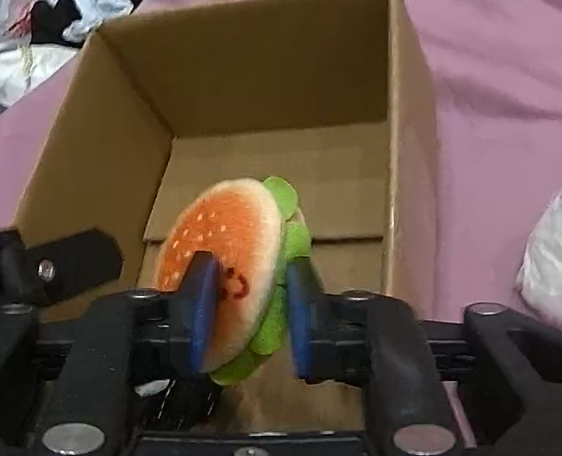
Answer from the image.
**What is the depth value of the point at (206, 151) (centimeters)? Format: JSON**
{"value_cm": 32.6}

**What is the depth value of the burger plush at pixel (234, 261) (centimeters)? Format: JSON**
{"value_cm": 14.2}

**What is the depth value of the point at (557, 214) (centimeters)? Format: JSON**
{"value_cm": 21.2}

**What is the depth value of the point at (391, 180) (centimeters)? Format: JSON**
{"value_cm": 17.9}

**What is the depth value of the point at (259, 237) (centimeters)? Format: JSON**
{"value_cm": 14.1}

